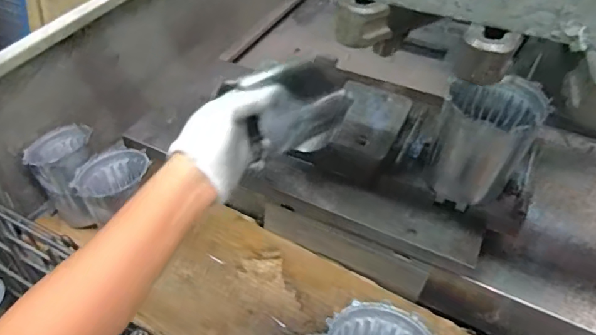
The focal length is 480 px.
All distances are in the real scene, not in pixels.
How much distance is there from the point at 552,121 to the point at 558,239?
0.44 m

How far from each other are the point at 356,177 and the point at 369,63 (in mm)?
581

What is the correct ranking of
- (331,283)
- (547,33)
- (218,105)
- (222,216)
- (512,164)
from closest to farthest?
1. (547,33)
2. (218,105)
3. (512,164)
4. (331,283)
5. (222,216)

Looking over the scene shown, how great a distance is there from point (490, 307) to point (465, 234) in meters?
0.10

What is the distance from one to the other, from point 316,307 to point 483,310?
19.2 centimetres

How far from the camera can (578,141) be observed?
963 millimetres

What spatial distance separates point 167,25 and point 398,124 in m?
0.43

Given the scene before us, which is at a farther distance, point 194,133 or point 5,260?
point 5,260

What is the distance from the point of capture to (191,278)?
593 millimetres

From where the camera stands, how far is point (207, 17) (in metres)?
0.93

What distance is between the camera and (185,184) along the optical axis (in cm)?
39.1

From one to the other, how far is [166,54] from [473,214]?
1.824 ft

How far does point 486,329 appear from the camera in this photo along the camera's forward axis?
1.941 ft

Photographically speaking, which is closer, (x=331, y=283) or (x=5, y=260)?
(x=331, y=283)

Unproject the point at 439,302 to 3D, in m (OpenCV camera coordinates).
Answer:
(0.171, 0.168, 0.618)

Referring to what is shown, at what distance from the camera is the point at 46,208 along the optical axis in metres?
0.69

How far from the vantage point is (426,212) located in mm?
587

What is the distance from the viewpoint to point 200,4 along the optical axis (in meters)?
0.89

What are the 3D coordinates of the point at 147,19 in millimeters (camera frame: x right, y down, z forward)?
(-236, -232, 737)

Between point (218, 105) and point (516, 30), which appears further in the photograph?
point (218, 105)

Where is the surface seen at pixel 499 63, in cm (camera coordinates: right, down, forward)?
(11.5, -6.0, 30.3)

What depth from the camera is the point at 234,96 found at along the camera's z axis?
418 millimetres

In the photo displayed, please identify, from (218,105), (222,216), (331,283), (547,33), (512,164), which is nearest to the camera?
(547,33)
